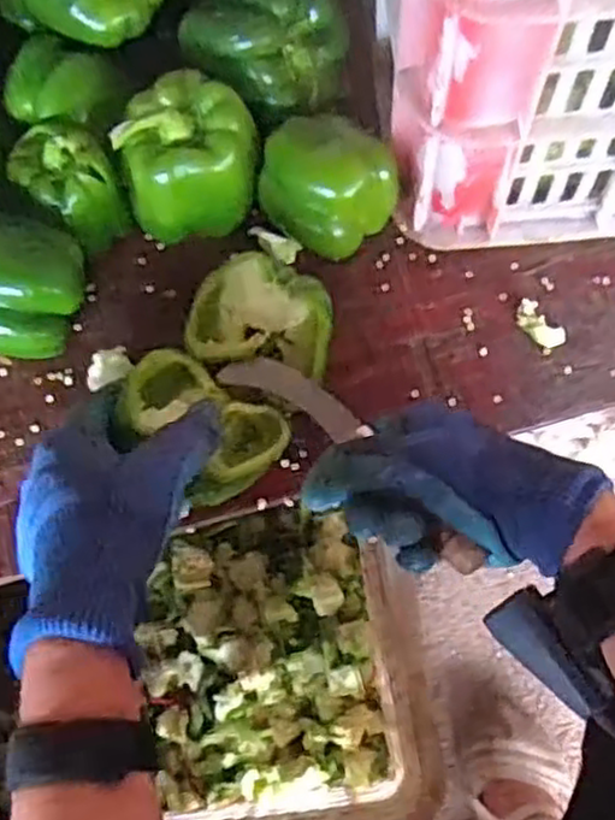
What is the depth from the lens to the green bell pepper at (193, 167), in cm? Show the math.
Edges: (180, 69), (180, 242)
Actual span across the view ~ 9.9 cm
Apparent span = 242 - 69 = 173 px
Focal length ~ 850 px
Distance from the camera = focal length * actual span / apparent span = 850 * 9.9 / 173 = 48.6 cm
